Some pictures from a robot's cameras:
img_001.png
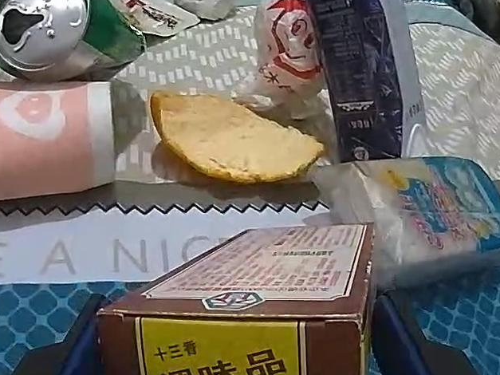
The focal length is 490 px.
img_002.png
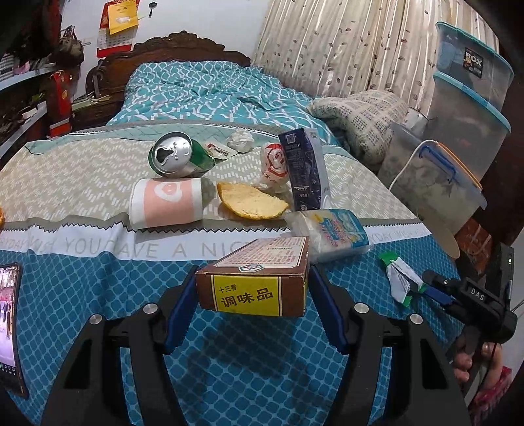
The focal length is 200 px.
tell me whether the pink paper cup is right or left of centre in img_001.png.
left
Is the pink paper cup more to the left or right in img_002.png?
left
